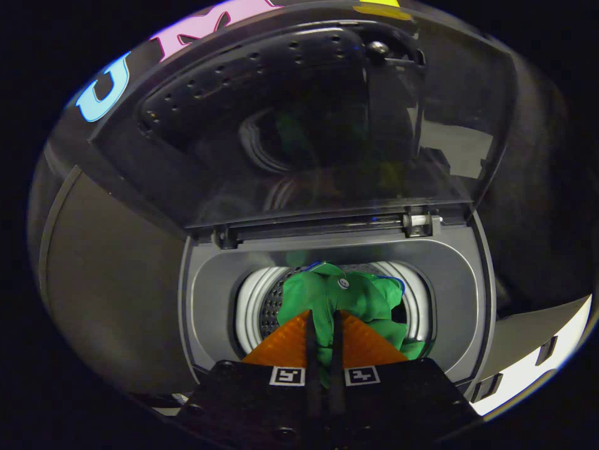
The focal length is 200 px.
Input: What is the depth value of point <389, 357>?
Output: Roughly 6.9 cm.
Input: Camera-to-point <279, 199> range?
Output: Roughly 19.3 cm.
Input: For point <168, 294> and point <272, 355>, which is farther from the camera?
Output: Point <168, 294>.
